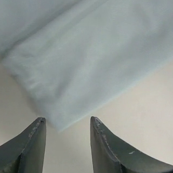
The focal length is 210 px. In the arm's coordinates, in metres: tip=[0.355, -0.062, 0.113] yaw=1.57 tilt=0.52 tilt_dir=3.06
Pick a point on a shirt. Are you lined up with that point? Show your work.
Shirt: pixel (106, 46)
Where the gripper would land: (64, 82)
Error right in the image ≈ 0.046 m
Error up in the image ≈ 0.040 m
Image right, in the arm's axes = (cos(yaw), sin(yaw)) = (cos(1.57), sin(1.57)) = (0.001, 1.000)
Image up, in the arm's axes = (-sin(yaw), cos(yaw)) = (-1.000, 0.001)
Move = error right · image right + error up · image up = 0.046 · (0.001, 1.000) + 0.040 · (-1.000, 0.001) = (-0.040, 0.046) m
New position = tip + move = (0.355, -0.062) + (-0.040, 0.046) = (0.315, -0.016) m
Distance to move = √((-0.040)² + 0.046²) = 0.061 m
Lined up (within 0.02 m)? 0.061 ≥ 0.02, so no
